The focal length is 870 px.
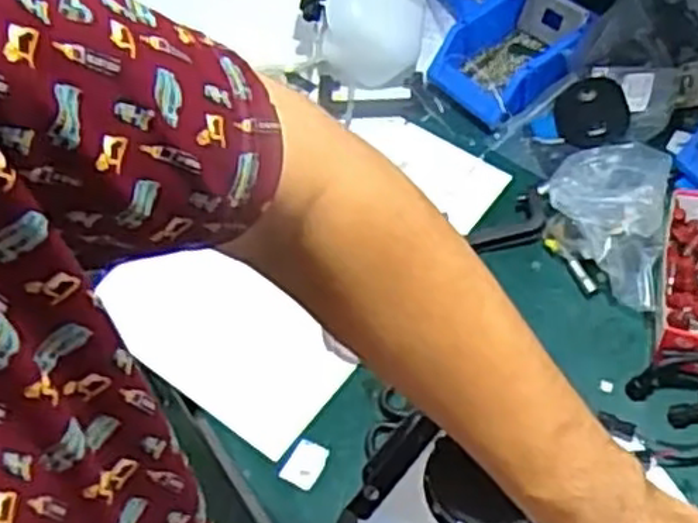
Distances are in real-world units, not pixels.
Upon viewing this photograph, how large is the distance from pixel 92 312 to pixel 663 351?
0.61 m

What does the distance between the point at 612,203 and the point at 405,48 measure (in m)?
0.32

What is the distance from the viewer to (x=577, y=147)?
35.86 inches

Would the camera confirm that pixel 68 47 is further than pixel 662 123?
No

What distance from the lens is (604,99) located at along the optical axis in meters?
0.97

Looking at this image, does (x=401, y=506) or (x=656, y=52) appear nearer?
(x=401, y=506)

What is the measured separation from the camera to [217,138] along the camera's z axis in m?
0.33

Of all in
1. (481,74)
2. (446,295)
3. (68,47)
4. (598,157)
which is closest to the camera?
(68,47)

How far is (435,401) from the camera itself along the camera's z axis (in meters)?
0.42

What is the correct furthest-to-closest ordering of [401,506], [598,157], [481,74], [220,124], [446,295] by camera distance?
[481,74]
[598,157]
[401,506]
[446,295]
[220,124]

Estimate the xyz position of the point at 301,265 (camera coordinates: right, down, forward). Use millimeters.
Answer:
(-21, 2, 401)

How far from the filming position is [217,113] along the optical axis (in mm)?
335

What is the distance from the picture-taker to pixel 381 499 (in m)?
0.51

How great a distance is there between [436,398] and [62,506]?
0.586 ft

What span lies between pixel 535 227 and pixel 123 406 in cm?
63.1

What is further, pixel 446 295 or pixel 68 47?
pixel 446 295

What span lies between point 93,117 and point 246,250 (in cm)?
13.3

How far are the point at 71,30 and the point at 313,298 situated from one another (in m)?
0.18

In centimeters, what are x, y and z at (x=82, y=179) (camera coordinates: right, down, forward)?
(-8.7, -2.7, 29.6)

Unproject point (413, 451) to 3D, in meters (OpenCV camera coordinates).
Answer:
(0.039, 0.112, 0.522)

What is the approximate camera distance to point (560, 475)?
0.42m

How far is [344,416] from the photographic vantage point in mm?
822

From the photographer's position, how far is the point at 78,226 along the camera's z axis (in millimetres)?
312
